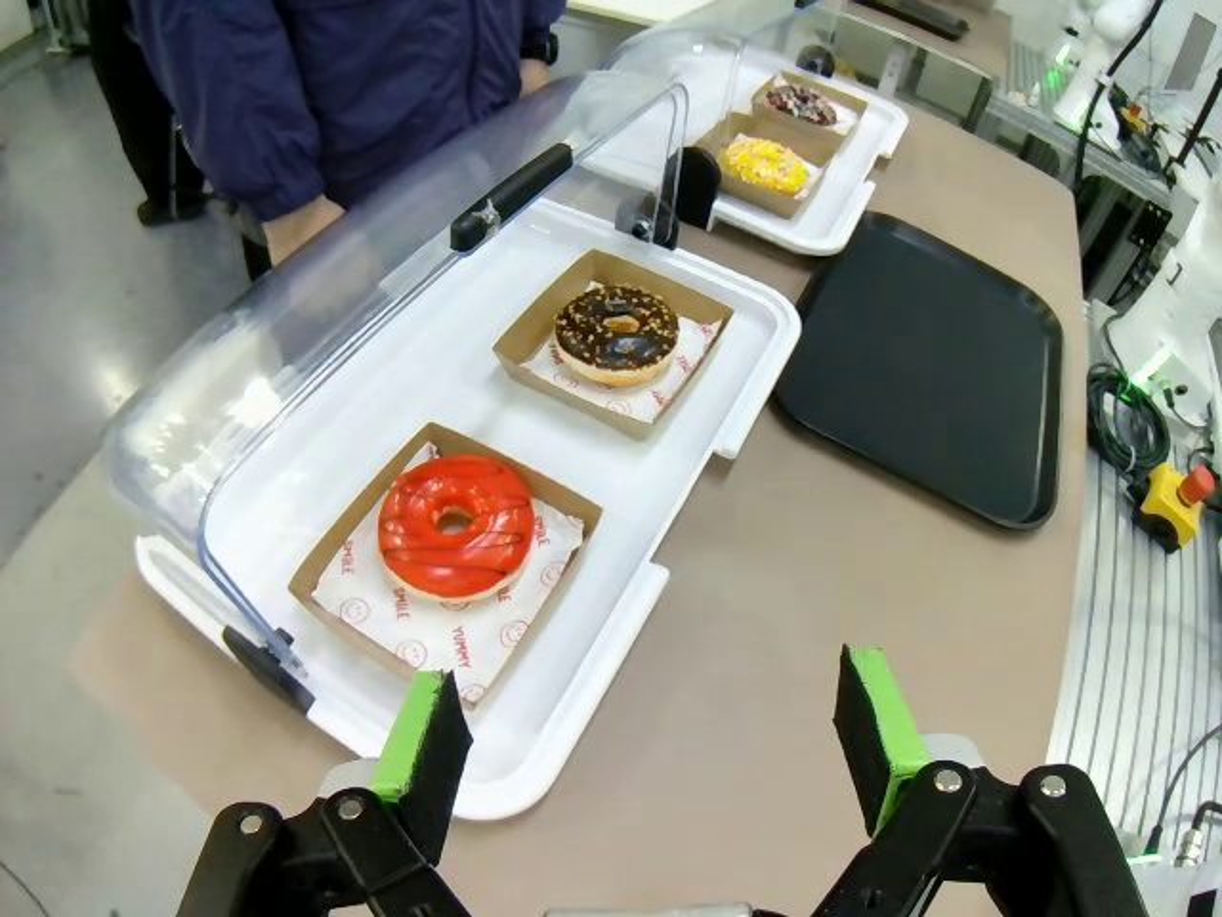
Pick the black tray at x=923, y=367 as your reference: is the donut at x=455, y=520 to the left or to the right in the frame?

left

On screen, must the donut move down or up to reach the black tray at x=923, y=367?

up

Given a maximum jaw aperture of 1.4 inches, is the donut narrow enough to be grasped between the jaws?

no

